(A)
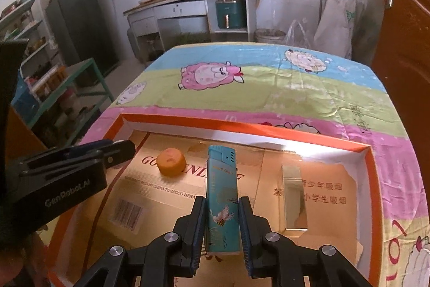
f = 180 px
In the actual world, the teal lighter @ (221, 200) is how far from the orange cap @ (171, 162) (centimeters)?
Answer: around 7.9 cm
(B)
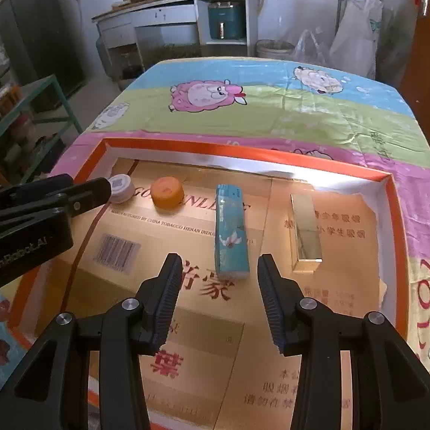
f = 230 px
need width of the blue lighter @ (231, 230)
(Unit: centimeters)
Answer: around 2.3 cm
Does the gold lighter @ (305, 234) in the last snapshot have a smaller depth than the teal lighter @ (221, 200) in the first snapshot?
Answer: nope
